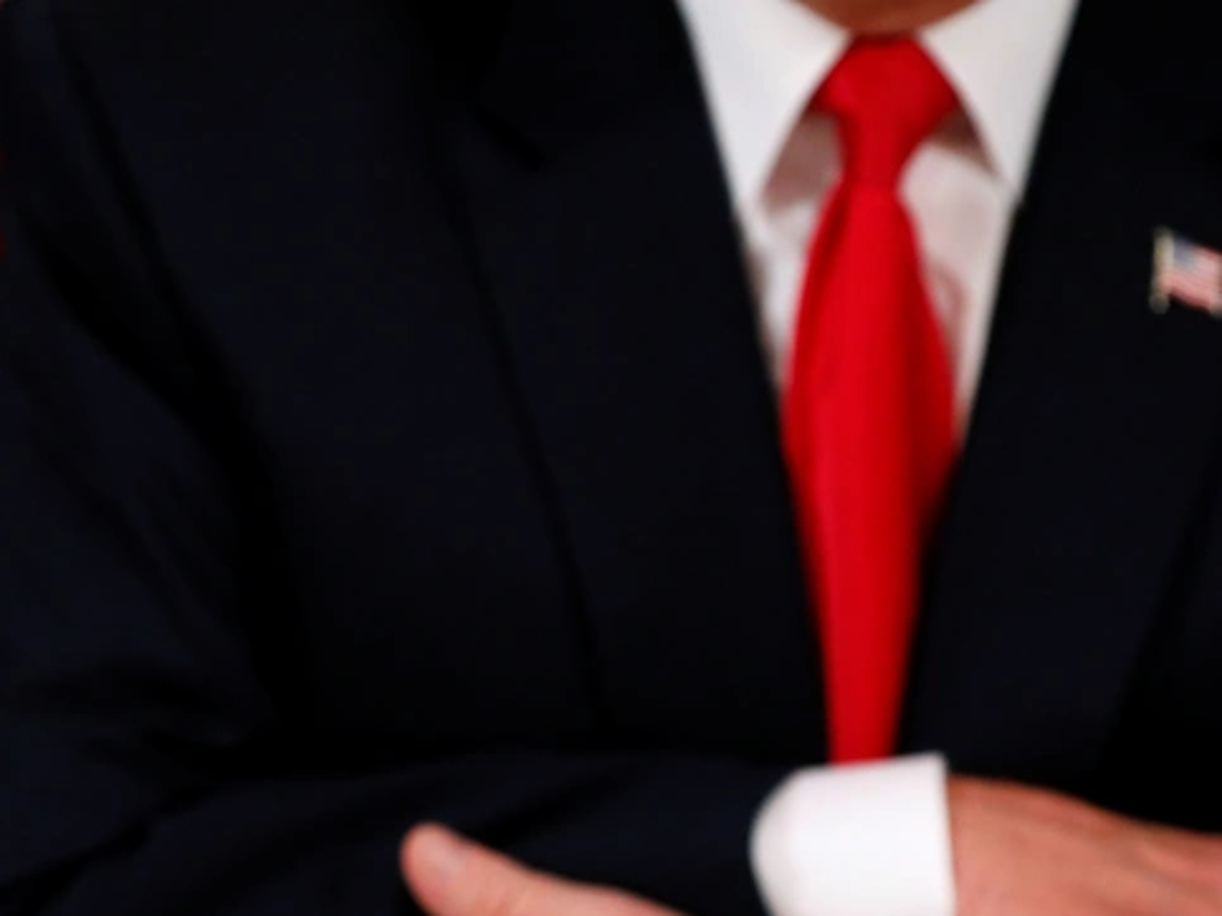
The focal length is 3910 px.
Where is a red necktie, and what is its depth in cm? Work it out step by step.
Position in the image: (871, 393)
Endpoints: (861, 757), (881, 39)
Size in pixels = sqrt((881 - 861)^2 + (757 - 39)^2) = 718 px
True size ≈ 28.1 cm
Depth = focal length * true size / size in pixels = 3910 * 28.1 / 718 = 153.0 cm
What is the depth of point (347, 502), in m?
1.532
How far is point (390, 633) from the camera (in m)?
1.551
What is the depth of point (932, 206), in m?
1.581
